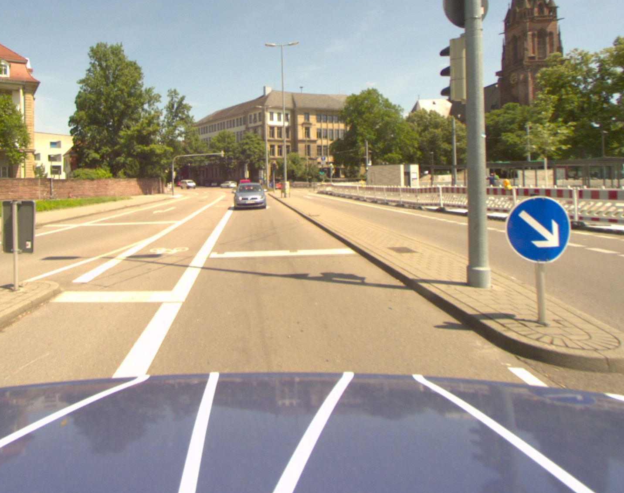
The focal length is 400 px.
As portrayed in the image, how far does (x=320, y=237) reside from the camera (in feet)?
36.6

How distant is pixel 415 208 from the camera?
2155cm

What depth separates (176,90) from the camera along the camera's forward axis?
52140 millimetres

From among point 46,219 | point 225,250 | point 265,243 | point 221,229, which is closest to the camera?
point 225,250

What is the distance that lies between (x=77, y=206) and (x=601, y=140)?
225ft

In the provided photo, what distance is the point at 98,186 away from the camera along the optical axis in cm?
4133

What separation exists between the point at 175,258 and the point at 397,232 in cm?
635

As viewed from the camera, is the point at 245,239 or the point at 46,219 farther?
the point at 46,219

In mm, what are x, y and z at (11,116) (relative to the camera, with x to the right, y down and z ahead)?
(-30820, -12898, 33695)

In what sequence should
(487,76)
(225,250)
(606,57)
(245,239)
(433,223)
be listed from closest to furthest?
(487,76)
(225,250)
(245,239)
(433,223)
(606,57)

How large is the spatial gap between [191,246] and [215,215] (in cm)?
935

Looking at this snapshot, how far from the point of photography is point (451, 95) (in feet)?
17.8

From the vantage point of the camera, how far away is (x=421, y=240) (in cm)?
1069

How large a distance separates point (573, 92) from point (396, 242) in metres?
75.4

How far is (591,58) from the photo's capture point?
6384cm

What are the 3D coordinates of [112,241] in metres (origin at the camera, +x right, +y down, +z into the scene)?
(-6.09, -0.05, 11.28)

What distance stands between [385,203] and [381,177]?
15870 millimetres

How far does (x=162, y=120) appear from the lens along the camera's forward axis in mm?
52205

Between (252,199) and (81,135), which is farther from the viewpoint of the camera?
(81,135)

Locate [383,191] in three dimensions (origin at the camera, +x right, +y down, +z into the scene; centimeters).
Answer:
(417, -349, 2628)

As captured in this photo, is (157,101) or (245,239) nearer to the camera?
(245,239)

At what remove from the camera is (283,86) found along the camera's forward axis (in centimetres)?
3022

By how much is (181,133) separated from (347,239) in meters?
48.3
